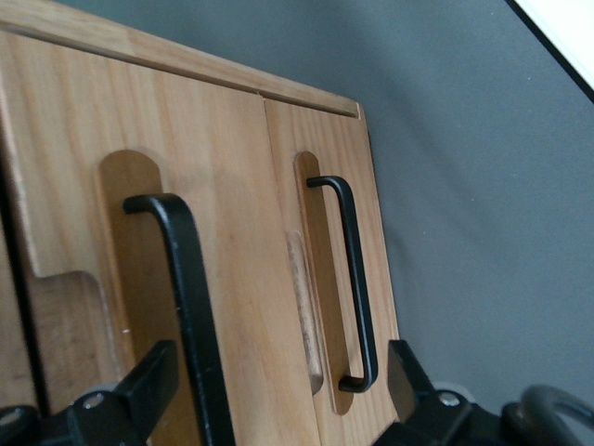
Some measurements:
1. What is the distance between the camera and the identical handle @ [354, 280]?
27.8 cm
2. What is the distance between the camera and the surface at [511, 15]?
29.3 cm
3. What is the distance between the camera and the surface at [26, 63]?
13.7 cm
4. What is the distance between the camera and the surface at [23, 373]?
12.8 cm
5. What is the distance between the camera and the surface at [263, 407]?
21.3 cm
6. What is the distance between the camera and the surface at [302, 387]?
24.3 cm
